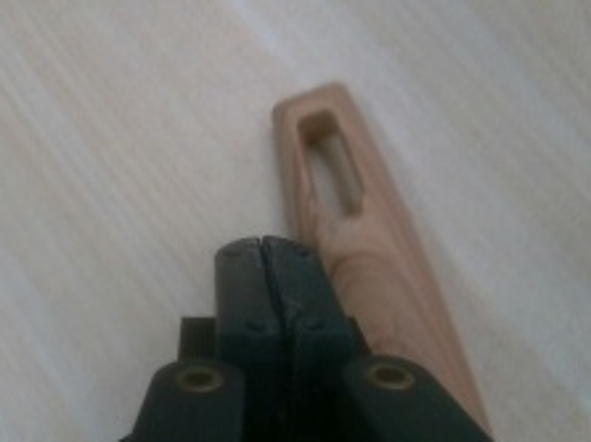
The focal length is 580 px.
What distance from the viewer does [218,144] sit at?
127mm

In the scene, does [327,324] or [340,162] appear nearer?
[327,324]

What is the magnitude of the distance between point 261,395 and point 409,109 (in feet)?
0.247

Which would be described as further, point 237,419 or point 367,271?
point 367,271

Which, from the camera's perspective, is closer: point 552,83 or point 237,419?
point 237,419

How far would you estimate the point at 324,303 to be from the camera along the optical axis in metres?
0.081

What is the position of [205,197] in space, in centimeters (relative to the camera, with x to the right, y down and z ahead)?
(-2.0, -0.5, 12.4)

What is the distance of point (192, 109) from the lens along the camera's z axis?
128 millimetres

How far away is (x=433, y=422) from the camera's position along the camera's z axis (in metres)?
0.063

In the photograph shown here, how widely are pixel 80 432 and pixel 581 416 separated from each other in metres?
0.098

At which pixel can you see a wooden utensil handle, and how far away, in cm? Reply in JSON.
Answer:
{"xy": [369, 247], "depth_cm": 9.6}

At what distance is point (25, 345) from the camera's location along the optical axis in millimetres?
118

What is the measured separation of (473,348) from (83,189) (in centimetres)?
8.8

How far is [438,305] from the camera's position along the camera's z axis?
10.1 centimetres

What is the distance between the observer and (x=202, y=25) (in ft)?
0.434

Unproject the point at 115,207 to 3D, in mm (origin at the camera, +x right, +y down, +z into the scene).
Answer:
(-40, -3, 124)

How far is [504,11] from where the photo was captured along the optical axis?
5.17 inches
